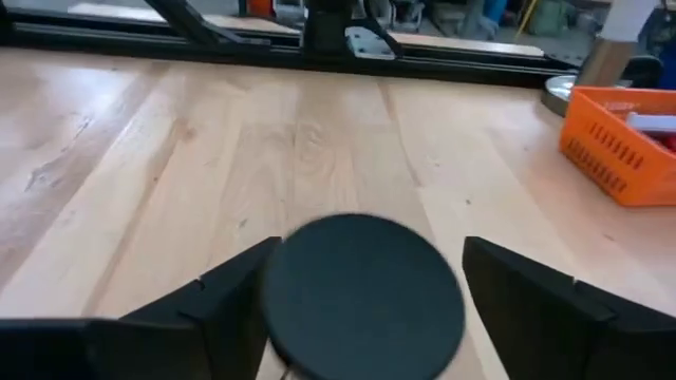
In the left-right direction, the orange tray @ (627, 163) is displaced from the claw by 21.1 cm to the right.
